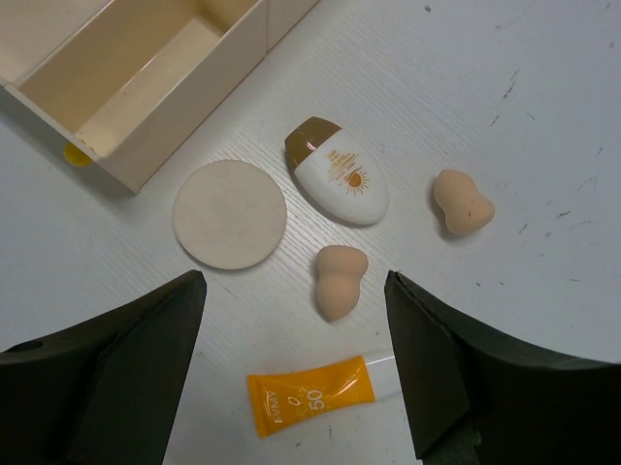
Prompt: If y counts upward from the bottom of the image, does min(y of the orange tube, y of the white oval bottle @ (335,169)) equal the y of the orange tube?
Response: yes

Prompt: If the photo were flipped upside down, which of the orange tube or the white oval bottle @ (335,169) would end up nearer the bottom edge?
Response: the white oval bottle

